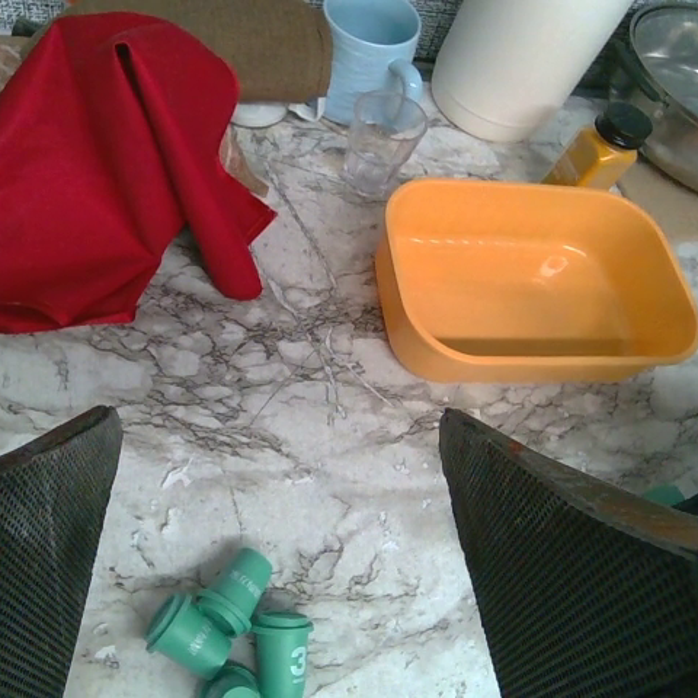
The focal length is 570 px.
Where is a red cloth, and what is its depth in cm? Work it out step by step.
Location: (42, 224)
Edges: (12, 332), (229, 70)
Size in the image = √((229 − 12)² + (332 − 70)²) = 340 px
Actual size ≈ 24.9 cm
Distance from the camera = focal length × actual size ÷ size in the image = 570 × 24.9 ÷ 340 = 41.7 cm
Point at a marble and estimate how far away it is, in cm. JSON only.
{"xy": [281, 435], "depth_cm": 40.0}
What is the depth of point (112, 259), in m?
0.416
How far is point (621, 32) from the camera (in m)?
0.599
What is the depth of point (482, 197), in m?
0.464
